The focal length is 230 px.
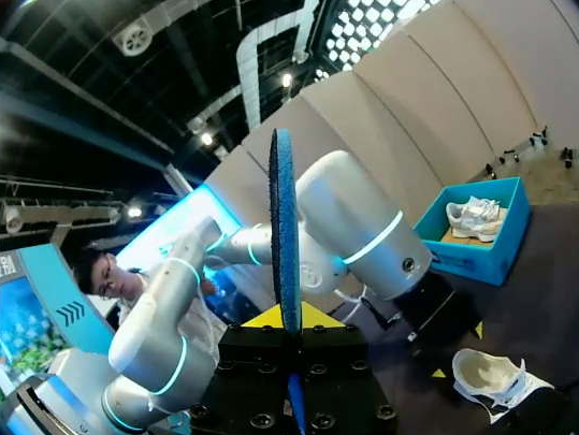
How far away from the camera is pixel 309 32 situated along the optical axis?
14.936 ft

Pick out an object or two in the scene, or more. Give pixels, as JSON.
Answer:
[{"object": "white shoe", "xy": [494, 376]}, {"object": "insole", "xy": [281, 226]}]

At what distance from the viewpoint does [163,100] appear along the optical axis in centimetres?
403.3

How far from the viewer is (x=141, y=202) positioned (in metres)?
5.597

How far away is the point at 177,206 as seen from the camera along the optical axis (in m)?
1.682

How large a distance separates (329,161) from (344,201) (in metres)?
0.050

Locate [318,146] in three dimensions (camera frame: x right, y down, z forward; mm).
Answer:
(243, -599, 1837)

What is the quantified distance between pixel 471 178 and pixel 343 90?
174.1cm

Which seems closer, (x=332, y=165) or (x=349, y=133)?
(x=332, y=165)

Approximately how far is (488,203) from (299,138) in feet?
5.151

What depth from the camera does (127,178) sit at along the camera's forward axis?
491.0 centimetres

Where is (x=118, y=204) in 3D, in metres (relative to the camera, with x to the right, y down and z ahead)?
(-4.982, -0.392, 5.225)

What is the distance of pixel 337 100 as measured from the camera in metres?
1.824

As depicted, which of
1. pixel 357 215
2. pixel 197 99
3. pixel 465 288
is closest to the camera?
pixel 357 215

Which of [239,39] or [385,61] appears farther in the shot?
[239,39]

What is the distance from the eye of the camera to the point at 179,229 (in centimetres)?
165.2

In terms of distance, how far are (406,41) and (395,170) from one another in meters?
1.467

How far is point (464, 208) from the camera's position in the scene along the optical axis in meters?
0.592
